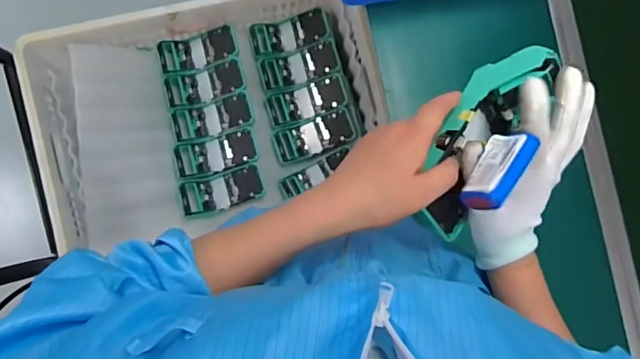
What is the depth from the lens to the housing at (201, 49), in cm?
103.1
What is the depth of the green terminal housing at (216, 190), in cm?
99.7
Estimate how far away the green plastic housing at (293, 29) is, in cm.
105.1
